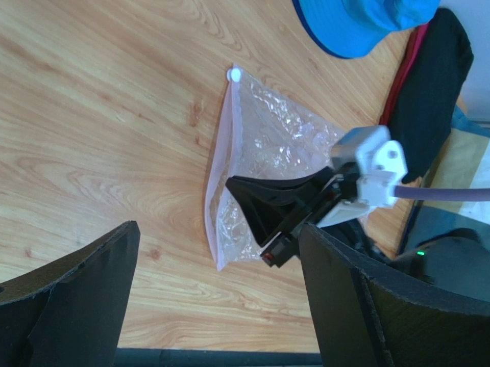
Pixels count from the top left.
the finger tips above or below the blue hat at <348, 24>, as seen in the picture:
Below.
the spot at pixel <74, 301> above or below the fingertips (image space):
Below.
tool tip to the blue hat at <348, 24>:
17.5in.
